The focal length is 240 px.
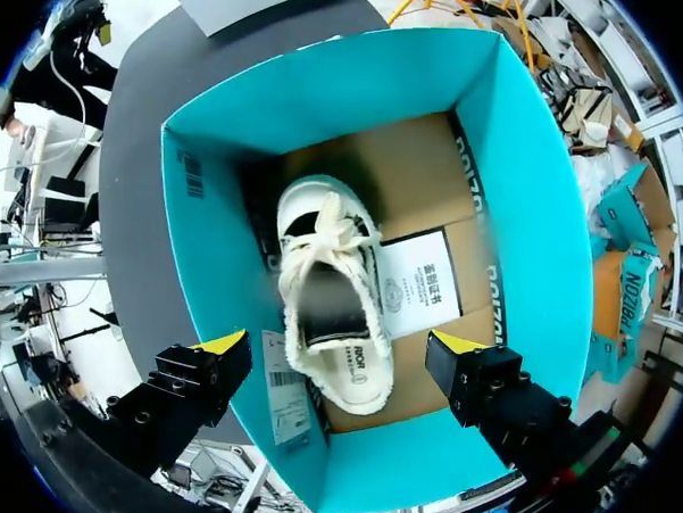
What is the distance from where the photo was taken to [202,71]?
28.1 cm

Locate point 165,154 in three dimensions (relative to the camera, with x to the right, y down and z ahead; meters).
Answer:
(-0.129, -0.074, 0.129)

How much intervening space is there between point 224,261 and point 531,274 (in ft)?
0.915

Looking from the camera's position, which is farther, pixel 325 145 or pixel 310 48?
pixel 325 145

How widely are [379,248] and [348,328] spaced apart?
111mm

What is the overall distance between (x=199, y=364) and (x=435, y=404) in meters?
0.318

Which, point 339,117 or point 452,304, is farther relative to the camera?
point 452,304

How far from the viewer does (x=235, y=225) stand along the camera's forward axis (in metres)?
0.213

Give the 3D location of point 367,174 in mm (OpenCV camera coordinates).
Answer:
(30, -94, 264)

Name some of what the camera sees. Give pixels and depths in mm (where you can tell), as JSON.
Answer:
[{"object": "paper tag", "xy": [285, 392], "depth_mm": 204}, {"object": "white lace-up shoe", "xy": [330, 290]}, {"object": "box", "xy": [522, 209], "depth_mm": 172}, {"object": "white card", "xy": [422, 282], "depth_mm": 266}]

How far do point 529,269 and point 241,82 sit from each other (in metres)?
0.288

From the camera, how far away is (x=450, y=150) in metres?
0.251

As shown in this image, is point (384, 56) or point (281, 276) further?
point (281, 276)

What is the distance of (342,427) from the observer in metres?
0.279

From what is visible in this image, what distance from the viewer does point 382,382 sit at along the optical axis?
22.4 cm

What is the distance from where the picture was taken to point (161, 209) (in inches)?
11.77

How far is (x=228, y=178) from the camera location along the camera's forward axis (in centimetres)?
21.8

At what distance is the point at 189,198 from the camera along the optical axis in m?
0.153
